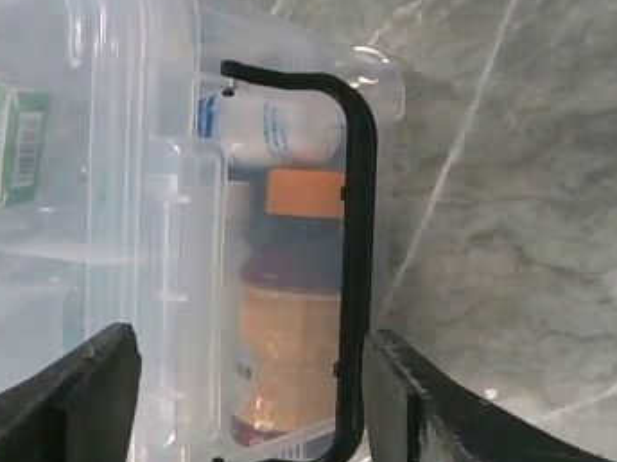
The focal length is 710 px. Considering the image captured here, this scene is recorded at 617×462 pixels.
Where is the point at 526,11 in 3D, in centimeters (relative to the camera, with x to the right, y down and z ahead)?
(7.0, -7.0, 23.0)

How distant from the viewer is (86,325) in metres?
0.17

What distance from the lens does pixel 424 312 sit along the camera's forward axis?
0.25m

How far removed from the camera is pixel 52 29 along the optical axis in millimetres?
171

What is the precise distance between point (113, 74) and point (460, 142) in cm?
12.9

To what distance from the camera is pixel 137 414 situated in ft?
0.51

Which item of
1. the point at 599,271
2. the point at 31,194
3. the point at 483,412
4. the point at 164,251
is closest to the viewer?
the point at 483,412

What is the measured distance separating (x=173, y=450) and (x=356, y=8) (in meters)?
0.18

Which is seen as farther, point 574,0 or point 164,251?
point 574,0

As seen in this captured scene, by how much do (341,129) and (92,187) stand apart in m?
0.08

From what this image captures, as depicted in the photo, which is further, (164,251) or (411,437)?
(164,251)

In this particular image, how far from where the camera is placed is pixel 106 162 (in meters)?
0.16

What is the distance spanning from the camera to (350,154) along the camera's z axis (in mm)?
184

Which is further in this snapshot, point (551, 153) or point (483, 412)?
point (551, 153)

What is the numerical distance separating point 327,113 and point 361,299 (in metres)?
0.06

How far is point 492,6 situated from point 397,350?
0.506ft

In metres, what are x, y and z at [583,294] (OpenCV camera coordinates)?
(0.085, 0.020, 0.220)

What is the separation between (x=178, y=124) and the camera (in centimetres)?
15.3

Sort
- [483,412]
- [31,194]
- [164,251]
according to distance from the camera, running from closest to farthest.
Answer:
1. [483,412]
2. [164,251]
3. [31,194]

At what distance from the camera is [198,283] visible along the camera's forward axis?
0.522 ft

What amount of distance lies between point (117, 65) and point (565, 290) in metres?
0.15

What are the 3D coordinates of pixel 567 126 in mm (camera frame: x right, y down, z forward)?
(80, -32, 223)

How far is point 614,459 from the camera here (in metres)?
0.21
